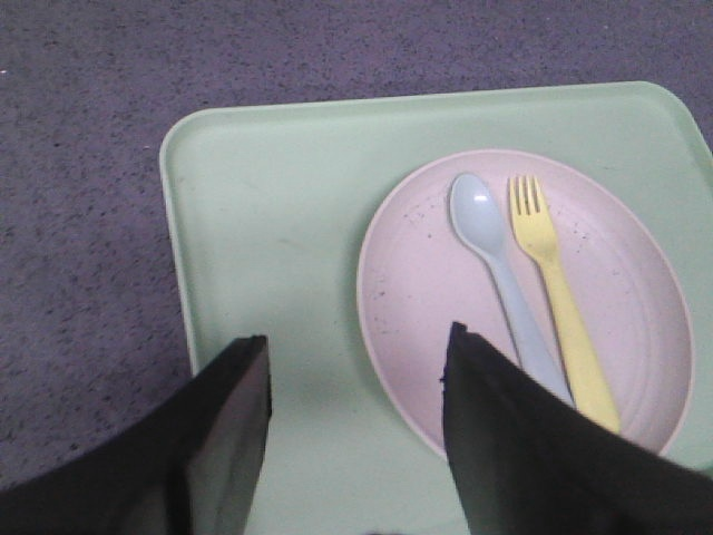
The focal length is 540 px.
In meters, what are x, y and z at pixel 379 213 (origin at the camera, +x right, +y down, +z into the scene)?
(0.012, -0.016, 0.301)

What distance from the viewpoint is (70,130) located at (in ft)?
1.01

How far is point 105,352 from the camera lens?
0.887ft

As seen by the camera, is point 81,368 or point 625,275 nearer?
point 81,368

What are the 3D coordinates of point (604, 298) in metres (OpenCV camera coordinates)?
(0.154, 0.035, 0.342)

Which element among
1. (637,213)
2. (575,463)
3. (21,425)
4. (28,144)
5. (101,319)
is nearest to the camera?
(575,463)

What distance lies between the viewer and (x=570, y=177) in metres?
0.34

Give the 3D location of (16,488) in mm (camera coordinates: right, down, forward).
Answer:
(-41, 29, 65)

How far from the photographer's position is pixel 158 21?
1.152ft

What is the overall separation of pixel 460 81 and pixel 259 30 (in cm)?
14.4

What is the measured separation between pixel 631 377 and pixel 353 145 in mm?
216

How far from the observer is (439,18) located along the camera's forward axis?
411mm

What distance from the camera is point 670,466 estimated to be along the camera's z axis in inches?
2.69

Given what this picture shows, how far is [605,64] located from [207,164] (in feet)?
1.05

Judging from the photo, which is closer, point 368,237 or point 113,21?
point 368,237

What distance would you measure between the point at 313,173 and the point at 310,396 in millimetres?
131

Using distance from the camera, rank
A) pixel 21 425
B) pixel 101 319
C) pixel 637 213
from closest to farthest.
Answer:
1. pixel 21 425
2. pixel 101 319
3. pixel 637 213

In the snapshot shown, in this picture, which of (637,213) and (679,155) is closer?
(637,213)

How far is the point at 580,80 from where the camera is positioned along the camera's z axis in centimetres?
42.0

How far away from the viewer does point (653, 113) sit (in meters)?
0.42

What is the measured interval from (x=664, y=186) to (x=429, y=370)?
0.761ft

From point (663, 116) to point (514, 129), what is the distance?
12.9 cm

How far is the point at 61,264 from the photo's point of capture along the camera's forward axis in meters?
0.28
